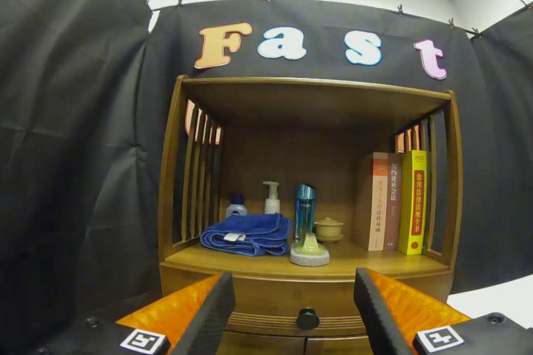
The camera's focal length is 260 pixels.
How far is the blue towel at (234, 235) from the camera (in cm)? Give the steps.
True size ≈ 20.3 cm
Edge pixels: (200, 236), (287, 234)
Size in the image = sqrt((287 - 200)^2 + (236 - 234)^2) = 87 px
Depth = focal length * true size / size in the image = 260 * 20.3 / 87 = 60.7 cm
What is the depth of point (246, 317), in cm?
40.4
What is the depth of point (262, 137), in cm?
85.4
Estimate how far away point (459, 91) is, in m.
1.29
